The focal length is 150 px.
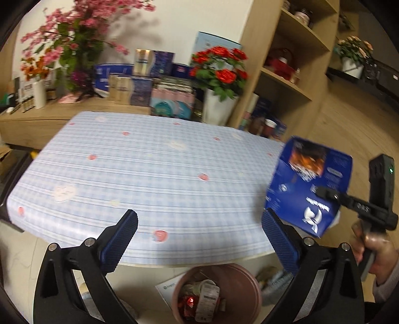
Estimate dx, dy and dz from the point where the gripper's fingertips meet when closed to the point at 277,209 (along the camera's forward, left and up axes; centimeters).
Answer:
(10.5, -13.9, -4.1)

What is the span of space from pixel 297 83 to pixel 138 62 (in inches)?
36.17

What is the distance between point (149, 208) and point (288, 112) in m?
1.026

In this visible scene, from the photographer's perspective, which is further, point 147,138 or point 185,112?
point 185,112

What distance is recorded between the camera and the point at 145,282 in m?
0.492

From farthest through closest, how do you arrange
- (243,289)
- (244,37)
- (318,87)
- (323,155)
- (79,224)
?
(244,37), (318,87), (243,289), (79,224), (323,155)

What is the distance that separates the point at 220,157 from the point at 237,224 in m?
0.256

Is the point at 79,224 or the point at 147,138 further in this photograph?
the point at 147,138

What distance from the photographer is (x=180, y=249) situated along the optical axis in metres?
0.254

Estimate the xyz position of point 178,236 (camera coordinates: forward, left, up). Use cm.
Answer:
(27.0, 3.9, -13.6)

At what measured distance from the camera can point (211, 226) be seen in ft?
1.011

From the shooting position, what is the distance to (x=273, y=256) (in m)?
0.756

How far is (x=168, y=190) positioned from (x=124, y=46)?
972 millimetres

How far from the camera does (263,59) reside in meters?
0.524

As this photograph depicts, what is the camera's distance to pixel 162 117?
66.0 cm

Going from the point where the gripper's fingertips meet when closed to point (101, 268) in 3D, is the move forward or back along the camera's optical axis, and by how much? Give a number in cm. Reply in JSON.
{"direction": "back", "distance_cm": 7.7}

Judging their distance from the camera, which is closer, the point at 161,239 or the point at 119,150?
the point at 161,239

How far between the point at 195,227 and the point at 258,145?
54.8 cm

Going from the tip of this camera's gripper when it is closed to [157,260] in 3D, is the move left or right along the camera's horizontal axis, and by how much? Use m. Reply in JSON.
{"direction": "left", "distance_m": 0.075}

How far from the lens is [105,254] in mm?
60

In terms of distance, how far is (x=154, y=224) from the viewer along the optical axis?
0.907ft

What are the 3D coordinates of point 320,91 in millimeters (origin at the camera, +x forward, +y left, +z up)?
(621, -740, 449)

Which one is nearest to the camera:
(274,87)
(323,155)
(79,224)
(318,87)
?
(323,155)

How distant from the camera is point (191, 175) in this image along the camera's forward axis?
416mm

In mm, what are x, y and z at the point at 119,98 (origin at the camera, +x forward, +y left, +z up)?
(728, 443, 380)

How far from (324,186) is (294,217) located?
7.5cm

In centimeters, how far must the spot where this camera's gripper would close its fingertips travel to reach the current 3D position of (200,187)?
26.0
